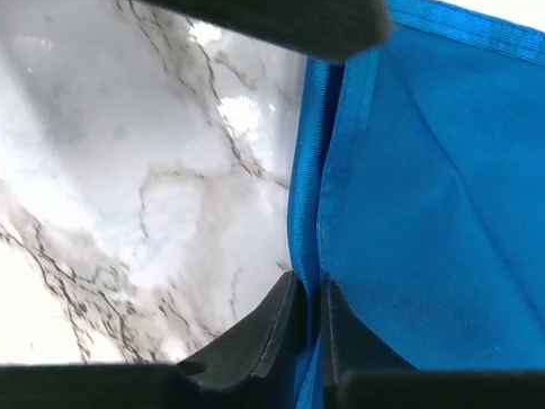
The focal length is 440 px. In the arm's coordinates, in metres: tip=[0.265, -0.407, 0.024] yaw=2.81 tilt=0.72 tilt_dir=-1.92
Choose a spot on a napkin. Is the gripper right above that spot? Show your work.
Napkin: at (510, 207)
Where the gripper would land: (314, 286)
Gap right in the picture ≈ 0.068 m
Gap up in the picture ≈ 0.027 m
Picture right, in the arm's axes = (cos(yaw), sin(yaw)) = (cos(2.81), sin(2.81)) = (-0.946, 0.326)
Picture up, in the arm's axes = (-sin(yaw), cos(yaw)) = (-0.326, -0.946)
Move = gap right · picture right + gap up · picture up = 0.068 · (-0.946, 0.326) + 0.027 · (-0.326, -0.946) = (-0.073, -0.003) m
Goal = tip + move = (0.265, -0.407) + (-0.073, -0.003) = (0.192, -0.410) m
Length of the move = √((-0.073)² + (-0.003)²) = 0.073 m
Lined up (within 0.02 m)? 0.073 ≥ 0.02, so no
